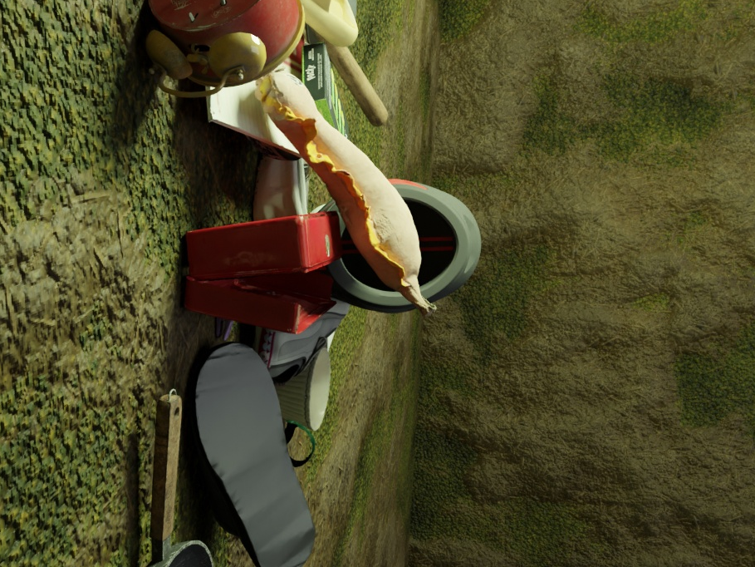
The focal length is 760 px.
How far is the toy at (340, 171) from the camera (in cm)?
75.9
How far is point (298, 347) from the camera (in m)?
0.944
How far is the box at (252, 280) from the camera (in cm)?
77.2
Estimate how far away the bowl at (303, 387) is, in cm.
106.2
